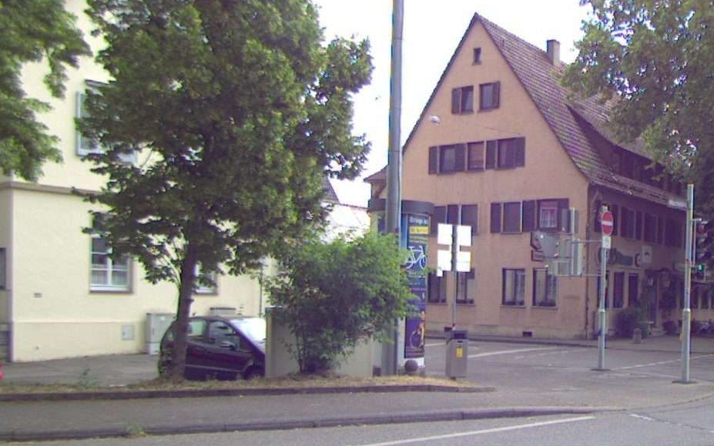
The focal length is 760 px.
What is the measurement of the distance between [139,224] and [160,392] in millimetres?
2594

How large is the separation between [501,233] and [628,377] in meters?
19.2

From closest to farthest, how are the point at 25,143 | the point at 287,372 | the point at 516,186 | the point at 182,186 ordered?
the point at 182,186, the point at 287,372, the point at 25,143, the point at 516,186

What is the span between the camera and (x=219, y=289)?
26145mm

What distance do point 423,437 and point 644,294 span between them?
97.8 feet

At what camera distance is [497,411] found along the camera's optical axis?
9.84m

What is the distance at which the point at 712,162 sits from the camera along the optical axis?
34225 mm

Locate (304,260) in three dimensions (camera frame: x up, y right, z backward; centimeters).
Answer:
(-58, -78, -1240)

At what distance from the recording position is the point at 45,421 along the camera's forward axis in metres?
8.36

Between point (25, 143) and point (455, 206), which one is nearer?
point (25, 143)

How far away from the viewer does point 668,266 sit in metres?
38.2

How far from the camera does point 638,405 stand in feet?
34.5

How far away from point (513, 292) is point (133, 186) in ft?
78.3

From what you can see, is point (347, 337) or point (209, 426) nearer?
point (209, 426)

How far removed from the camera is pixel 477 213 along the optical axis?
35.1 meters

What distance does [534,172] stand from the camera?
109 ft

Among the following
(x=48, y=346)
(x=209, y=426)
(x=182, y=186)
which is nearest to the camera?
(x=209, y=426)

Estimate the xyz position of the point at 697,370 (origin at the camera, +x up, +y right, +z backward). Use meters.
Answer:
(-3.38, 8.27, -17.18)

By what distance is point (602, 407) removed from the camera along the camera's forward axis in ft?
33.8

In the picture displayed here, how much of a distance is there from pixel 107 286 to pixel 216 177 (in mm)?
14527

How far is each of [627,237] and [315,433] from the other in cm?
2930

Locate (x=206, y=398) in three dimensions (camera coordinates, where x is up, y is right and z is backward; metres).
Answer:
(-2.17, -1.88, -10.07)

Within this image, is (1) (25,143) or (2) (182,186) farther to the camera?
(1) (25,143)
